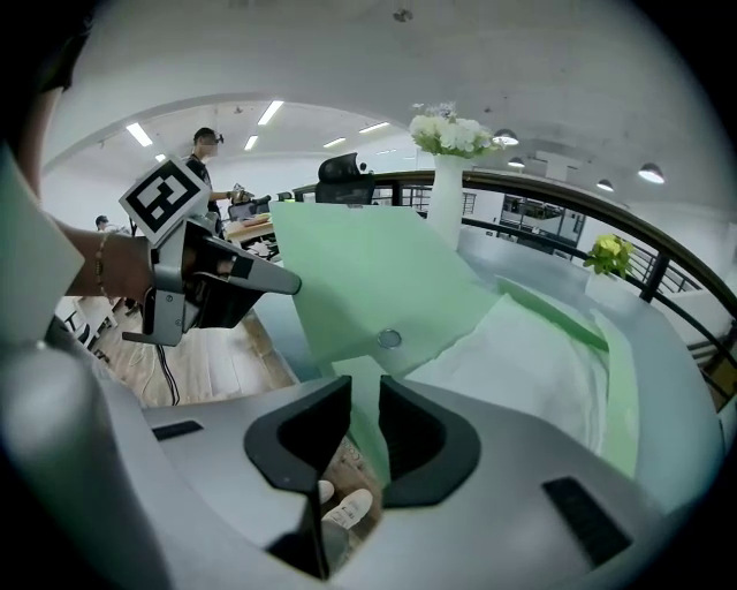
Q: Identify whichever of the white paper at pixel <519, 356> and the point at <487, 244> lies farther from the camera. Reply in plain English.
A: That's the point at <487, 244>.
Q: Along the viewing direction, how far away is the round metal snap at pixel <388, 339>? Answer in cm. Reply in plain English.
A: The camera is 19.0 cm from the round metal snap at pixel <388, 339>.
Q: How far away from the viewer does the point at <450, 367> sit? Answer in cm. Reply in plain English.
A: The point at <450, 367> sits about 15.4 cm away.
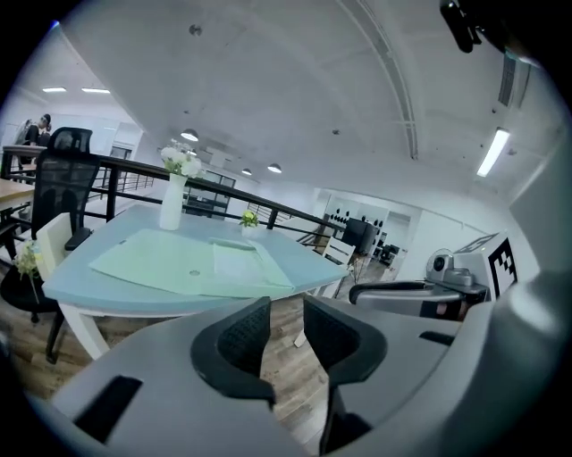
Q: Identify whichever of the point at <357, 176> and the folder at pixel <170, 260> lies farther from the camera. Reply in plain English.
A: That's the point at <357, 176>.
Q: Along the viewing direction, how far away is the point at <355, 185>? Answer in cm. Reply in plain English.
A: The camera is 361.3 cm from the point at <355, 185>.
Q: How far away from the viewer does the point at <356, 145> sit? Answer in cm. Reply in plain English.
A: The point at <356, 145> sits about 339.1 cm away.
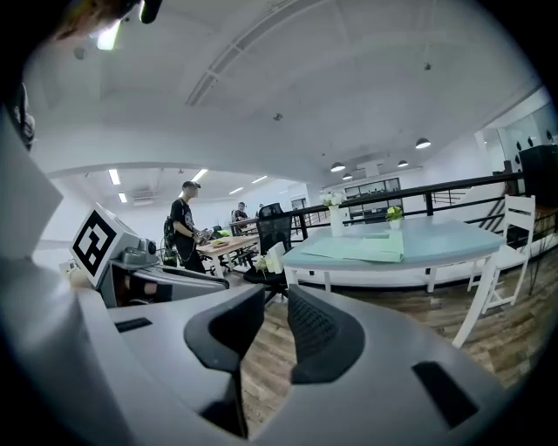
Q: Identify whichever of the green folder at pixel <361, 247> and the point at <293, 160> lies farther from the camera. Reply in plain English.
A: That's the point at <293, 160>.
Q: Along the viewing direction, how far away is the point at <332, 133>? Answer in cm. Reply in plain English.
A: The camera is 366.5 cm from the point at <332, 133>.
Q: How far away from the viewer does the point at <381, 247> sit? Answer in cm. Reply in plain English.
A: The point at <381, 247> sits about 53.8 cm away.
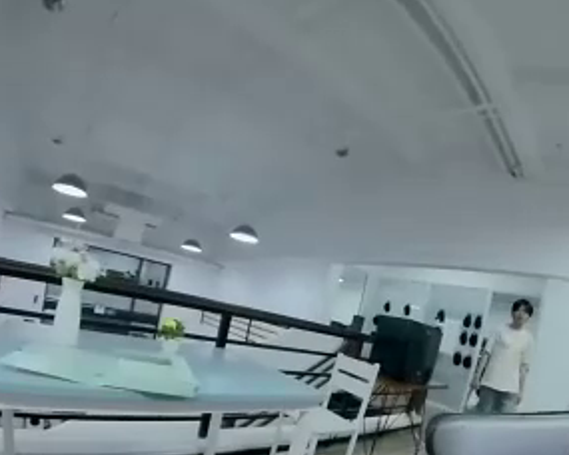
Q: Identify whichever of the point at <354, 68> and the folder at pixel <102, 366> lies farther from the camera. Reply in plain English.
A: That's the point at <354, 68>.
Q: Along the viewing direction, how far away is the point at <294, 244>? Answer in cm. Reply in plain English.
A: The camera is 572.8 cm from the point at <294, 244>.
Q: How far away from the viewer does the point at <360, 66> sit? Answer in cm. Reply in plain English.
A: The point at <360, 66> sits about 312.2 cm away.
